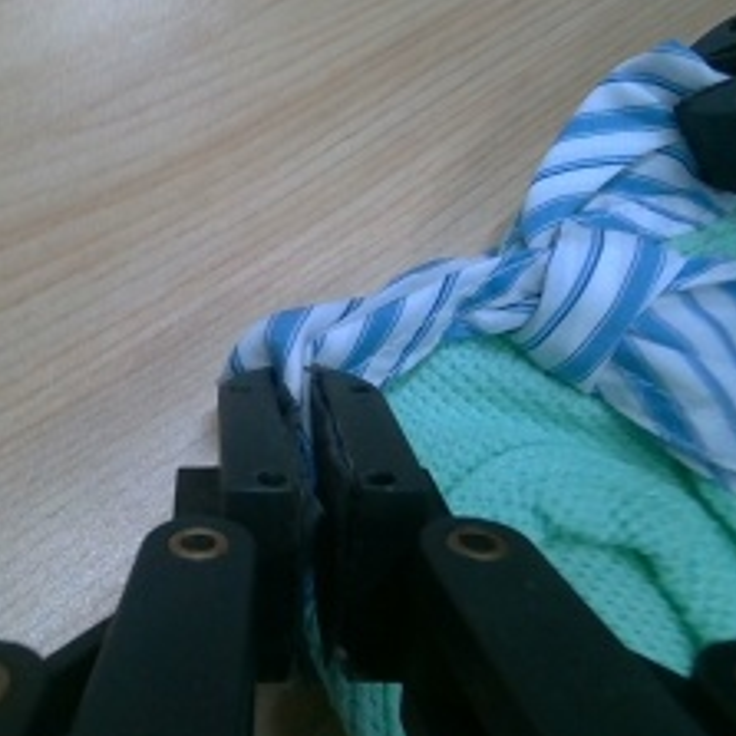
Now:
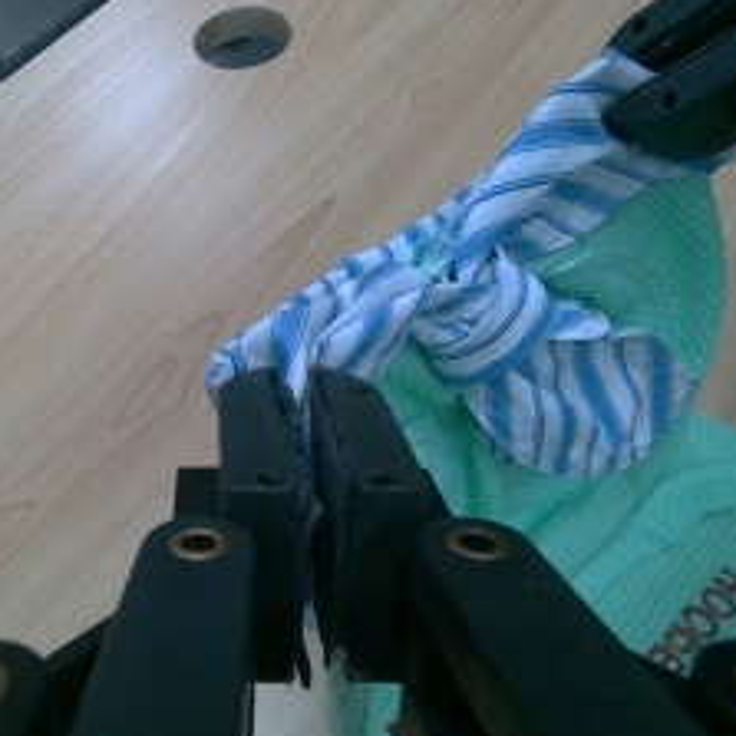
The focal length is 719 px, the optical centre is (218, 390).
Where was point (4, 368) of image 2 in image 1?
out of view
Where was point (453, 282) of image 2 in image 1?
moved
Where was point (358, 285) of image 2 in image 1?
moved
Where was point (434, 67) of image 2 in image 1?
out of view
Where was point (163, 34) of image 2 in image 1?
out of view
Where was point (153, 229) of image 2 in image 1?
out of view
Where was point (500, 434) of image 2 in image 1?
moved
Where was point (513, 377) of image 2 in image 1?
moved
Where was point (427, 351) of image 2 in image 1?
moved
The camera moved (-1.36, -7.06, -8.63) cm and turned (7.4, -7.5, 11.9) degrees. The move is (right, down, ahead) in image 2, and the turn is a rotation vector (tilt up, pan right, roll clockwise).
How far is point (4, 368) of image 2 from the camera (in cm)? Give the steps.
In image 1: out of view, so can't triangulate
Depth ≈ 28.0 cm
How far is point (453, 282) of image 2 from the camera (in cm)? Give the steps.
In image 1: it moved, so can't triangulate
Depth ≈ 11.4 cm
